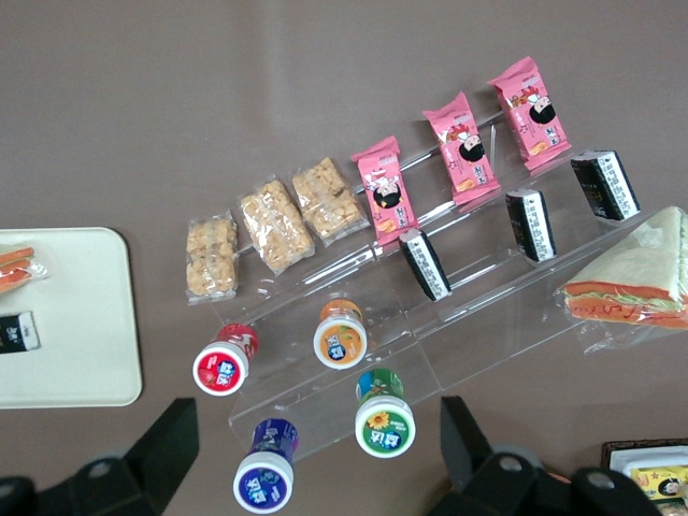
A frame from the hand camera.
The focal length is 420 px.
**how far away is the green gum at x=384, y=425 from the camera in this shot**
14.7 in

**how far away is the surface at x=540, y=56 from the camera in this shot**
21.1 in

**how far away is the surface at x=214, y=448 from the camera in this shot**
24.9 in

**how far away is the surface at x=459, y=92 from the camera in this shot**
21.3 in

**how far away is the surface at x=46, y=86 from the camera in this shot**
21.4 in

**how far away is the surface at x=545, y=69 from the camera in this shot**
21.2 in

